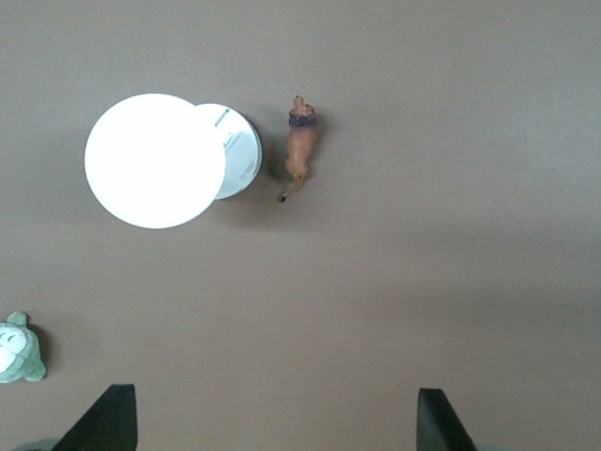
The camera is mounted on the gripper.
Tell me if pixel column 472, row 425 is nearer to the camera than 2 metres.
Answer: Yep
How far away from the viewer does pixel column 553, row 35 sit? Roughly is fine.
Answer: The scene depth at pixel column 553, row 35 is 0.59 metres.
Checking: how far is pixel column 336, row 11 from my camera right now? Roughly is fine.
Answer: The estimated depth of pixel column 336, row 11 from the camera is 0.60 metres.
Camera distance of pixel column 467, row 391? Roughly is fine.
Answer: Looking through the camera, pixel column 467, row 391 is about 0.65 metres away.
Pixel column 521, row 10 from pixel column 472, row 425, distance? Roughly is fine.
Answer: Going straight from pixel column 521, row 10 to pixel column 472, row 425 covers 0.55 metres.
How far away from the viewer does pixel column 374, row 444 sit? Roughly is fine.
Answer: The estimated depth of pixel column 374, row 444 from the camera is 0.67 metres.
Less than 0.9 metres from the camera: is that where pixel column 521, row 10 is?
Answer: Yep
